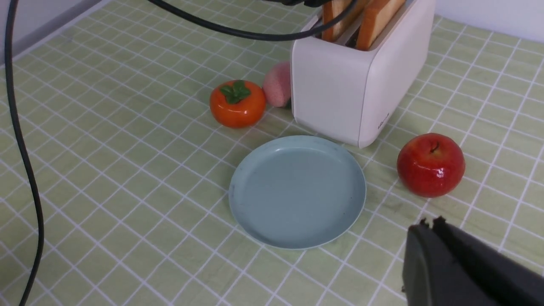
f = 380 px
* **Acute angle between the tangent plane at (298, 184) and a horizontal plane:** 2 deg
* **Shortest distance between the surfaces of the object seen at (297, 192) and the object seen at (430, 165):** 4.2 cm
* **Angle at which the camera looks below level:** 49 deg
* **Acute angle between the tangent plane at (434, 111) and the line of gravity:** 90 deg
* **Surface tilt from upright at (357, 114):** 0 deg
